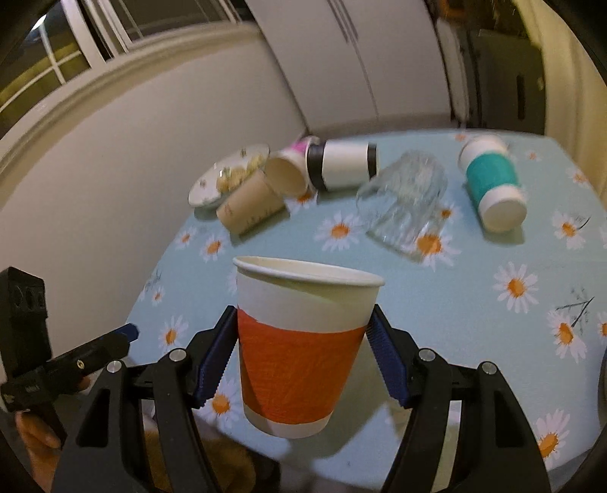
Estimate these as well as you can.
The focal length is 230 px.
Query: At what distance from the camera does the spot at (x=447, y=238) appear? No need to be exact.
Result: Depth: 0.21 meters.
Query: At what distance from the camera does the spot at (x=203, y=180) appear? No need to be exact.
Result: Depth: 0.51 meters.
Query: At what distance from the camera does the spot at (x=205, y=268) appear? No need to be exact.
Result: Depth: 0.33 meters.
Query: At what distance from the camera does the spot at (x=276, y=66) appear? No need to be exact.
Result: Depth: 1.18 meters.
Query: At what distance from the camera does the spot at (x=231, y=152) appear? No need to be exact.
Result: Depth: 0.93 meters.
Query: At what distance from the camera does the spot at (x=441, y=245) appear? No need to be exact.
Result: Depth: 0.21 meters.
